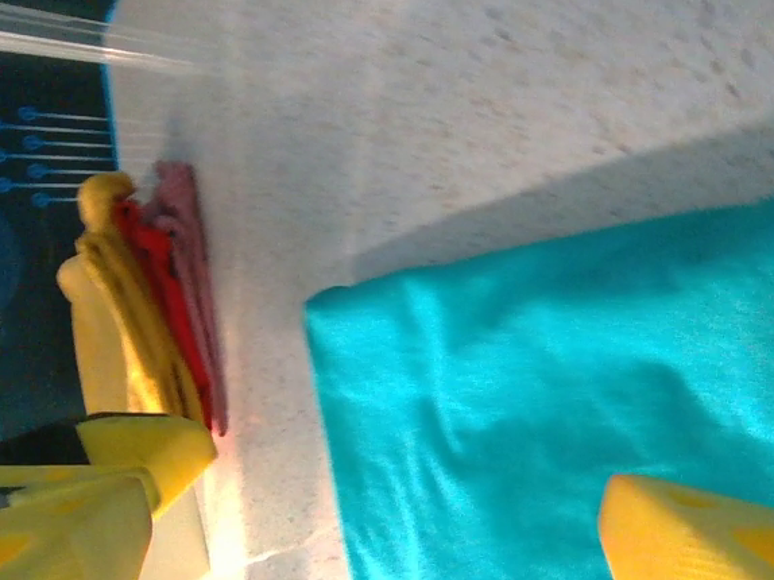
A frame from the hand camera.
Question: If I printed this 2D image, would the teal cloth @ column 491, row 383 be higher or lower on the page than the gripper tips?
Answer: higher

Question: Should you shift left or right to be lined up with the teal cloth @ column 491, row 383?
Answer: right

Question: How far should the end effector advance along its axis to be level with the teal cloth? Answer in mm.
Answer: approximately 70 mm

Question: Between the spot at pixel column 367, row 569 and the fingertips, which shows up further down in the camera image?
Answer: the spot at pixel column 367, row 569

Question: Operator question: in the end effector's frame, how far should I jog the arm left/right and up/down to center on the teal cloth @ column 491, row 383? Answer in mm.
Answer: 38 mm right; 23 mm down

